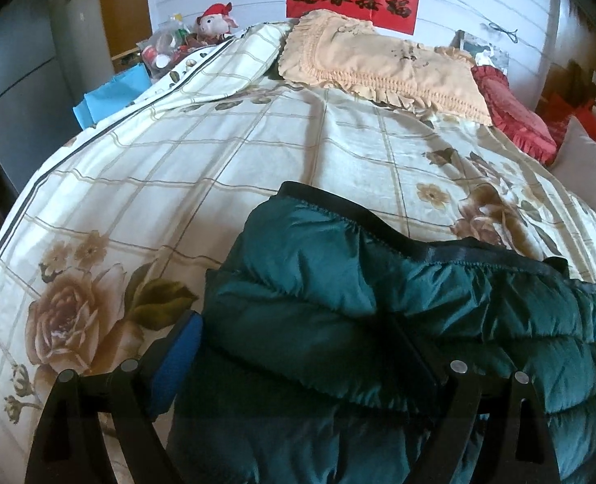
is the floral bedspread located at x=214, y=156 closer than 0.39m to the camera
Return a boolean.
true
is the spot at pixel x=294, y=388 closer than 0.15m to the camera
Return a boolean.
true
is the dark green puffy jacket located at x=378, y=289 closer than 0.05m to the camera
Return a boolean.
false
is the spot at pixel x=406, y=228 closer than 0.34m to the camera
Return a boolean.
true
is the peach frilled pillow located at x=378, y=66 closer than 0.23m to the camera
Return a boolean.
false
